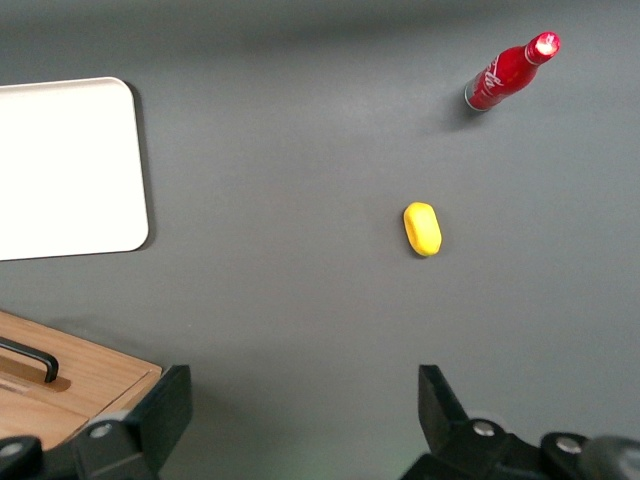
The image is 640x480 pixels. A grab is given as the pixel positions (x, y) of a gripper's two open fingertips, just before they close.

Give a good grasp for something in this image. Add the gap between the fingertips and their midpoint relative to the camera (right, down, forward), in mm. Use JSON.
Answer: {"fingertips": [[514, 28], [541, 89]], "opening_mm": 76, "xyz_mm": [232, -207, 434]}

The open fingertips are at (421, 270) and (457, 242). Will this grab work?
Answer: No

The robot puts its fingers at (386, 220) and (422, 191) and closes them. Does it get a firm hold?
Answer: No

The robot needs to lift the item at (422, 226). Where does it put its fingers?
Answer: [[399, 234], [440, 222]]

